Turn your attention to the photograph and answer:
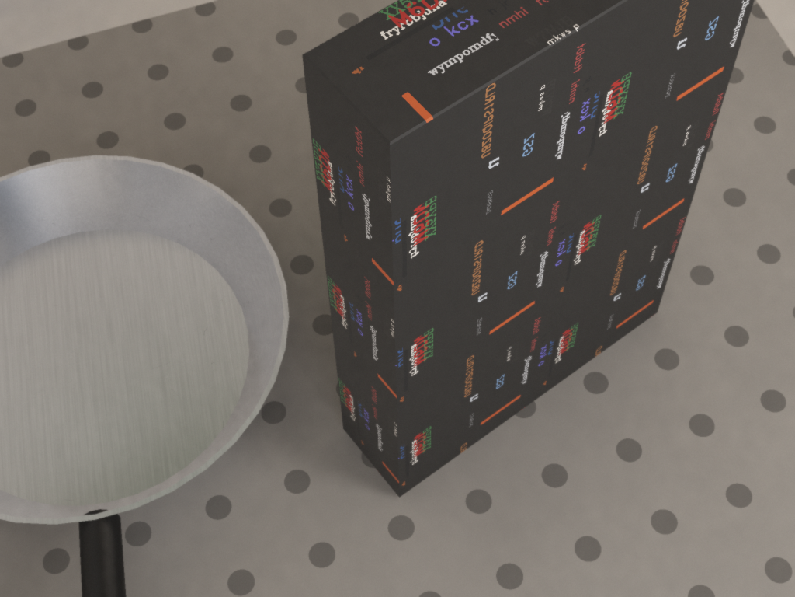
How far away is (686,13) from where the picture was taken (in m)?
0.528

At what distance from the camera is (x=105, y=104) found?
0.876m

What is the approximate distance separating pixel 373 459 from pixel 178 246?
0.193 metres

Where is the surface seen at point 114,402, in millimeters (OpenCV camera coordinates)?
(-165, 60, 755)

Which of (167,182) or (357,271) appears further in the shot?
(167,182)

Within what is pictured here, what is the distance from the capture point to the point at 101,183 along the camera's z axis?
803mm

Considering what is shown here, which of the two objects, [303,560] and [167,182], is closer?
[303,560]

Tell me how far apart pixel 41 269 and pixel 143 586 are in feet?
0.714

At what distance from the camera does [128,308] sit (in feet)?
2.583

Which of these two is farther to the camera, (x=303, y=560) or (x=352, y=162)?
(x=303, y=560)

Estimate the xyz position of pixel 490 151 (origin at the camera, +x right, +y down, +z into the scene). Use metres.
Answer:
(0.036, -0.057, 0.505)

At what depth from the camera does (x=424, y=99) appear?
46.4cm

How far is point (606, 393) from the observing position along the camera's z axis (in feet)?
2.487

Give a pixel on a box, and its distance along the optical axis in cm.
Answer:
(501, 199), 54.1 cm

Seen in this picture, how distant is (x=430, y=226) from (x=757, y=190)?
385 mm

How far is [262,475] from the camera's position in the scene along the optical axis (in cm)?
73.4

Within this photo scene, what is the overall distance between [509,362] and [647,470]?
0.114m

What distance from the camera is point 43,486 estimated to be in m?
0.728
